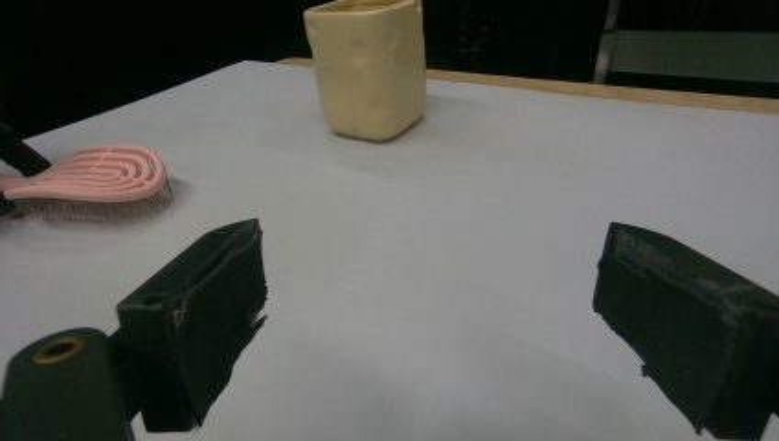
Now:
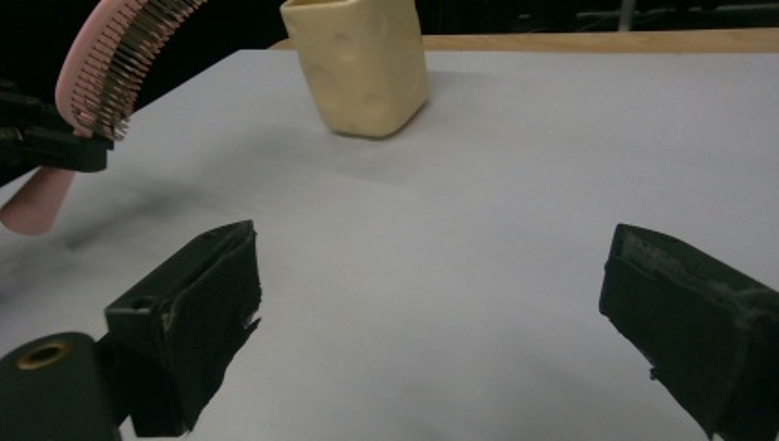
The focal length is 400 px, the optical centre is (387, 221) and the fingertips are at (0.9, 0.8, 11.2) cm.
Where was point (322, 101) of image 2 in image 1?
[329, 102]
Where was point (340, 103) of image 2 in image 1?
[346, 105]
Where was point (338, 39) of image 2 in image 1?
[354, 44]
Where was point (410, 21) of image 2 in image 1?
[417, 40]
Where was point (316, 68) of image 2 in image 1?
[329, 70]
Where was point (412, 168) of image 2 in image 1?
[408, 167]
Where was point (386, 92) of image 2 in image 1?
[390, 99]
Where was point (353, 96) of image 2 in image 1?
[359, 98]
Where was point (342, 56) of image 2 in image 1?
[355, 60]
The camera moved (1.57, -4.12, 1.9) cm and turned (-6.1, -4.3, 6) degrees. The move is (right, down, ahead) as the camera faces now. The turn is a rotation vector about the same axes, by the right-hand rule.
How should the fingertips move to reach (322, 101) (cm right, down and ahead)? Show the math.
In image 1: (329, 102)
Lens distortion: small
Corrected for the turn = (329, 102) rotated by (6.1, 4.3, -6) degrees = (343, 61)
Disparity in y = 61 − 101 = -40 px
Pixels from centre = 61 − 221 = -160 px
Depth = (focal length × move down − pixels from centre × move ahead) / disparity = (400 × (-4.12) − (-160) × 1.9) / (-40) = (-1648 − (-304)) / (-40) = -1344 / (-40) = 33.6 cm
Right of the camera = (x − centre x) × depth / focal length = (322 − 387) × 33.6 / 400 = -5.5 cm
Down from the camera = (y − centre y) × depth / focal length = (101 − 221) × 33.6 / 400 = -10.1 cm
From the fingertips = (right, down, depth) − fingertips = (-5.5, -10.1, 33.6) − (0.9, 0.8, 11.2) = (-6.4, -10.9, 22.4) cm
Would the fingertips close on that exact spot? no
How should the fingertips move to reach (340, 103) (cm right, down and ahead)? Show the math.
In image 1: (346, 105)
Lens distortion: small
Corrected for the turn = (346, 105) rotated by (6.1, 4.3, -6) degrees = (361, 62)
Disparity in y = 62 − 103 = -41 px
Pixels from centre = 62 − 221 = -159 px
Depth = (focal length × move down − pixels from centre × move ahead) / disparity = (400 × (-4.12) − (-159) × 1.9) / (-41) = (-1648 − (-302.1)) / (-41) = -1345.9 / (-41) = 32.8 cm
Right of the camera = (x − centre x) × depth / focal length = (340 − 387) × 32.8 / 400 = -3.9 cm
Down from the camera = (y − centre y) × depth / focal length = (103 − 221) × 32.8 / 400 = -9.7 cm
From the fingertips = (right, down, depth) − fingertips = (-3.9, -9.7, 32.8) − (0.9, 0.8, 11.2) = (-4.8, -10.5, 21.6) cm
Would the fingertips close on that exact spot? no
